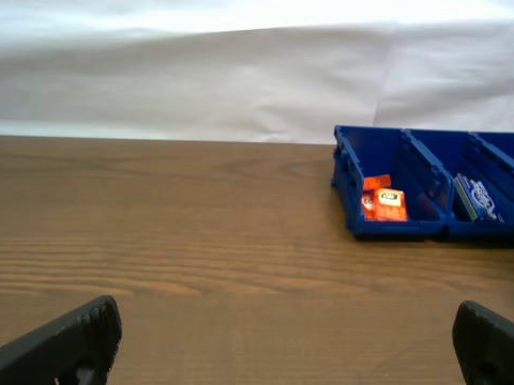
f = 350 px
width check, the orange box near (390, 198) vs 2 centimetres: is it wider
Yes
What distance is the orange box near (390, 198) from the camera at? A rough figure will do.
Roughly 41 centimetres
